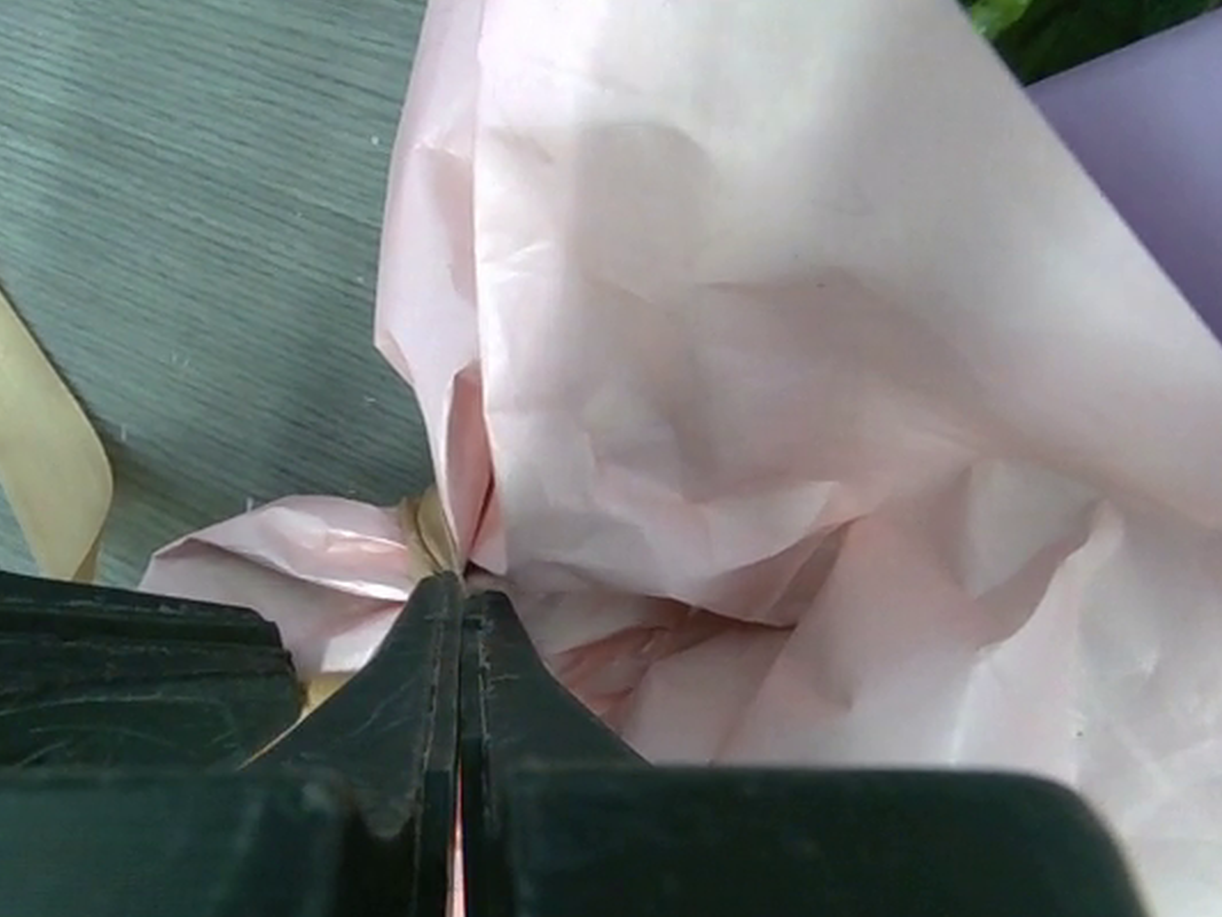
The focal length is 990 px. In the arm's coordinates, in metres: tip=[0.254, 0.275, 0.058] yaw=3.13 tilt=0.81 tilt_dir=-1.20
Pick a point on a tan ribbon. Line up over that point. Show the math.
Tan ribbon: at (21, 406)
Spot straight below the gripper: (550, 553)
Offset right in the image ≈ -0.126 m
Offset up in the image ≈ 0.027 m
Image right, in the arm's axes = (cos(yaw), sin(yaw)) = (cos(3.13), sin(3.13)) = (-1.000, 0.012)
Image up, in the arm's axes = (-sin(yaw), cos(yaw)) = (-0.012, -1.000)
Move = offset right × image right + offset up × image up = -0.126 × (-1.000, 0.012) + 0.027 × (-0.012, -1.000) = (0.126, -0.029) m
Target = tip + move = (0.254, 0.275) + (0.126, -0.029) = (0.380, 0.246) m
Distance to move = √(0.126² + (-0.029)²) = 0.129 m
Lined up before moving (within 0.02 m)? 0.129 ≥ 0.02, so no
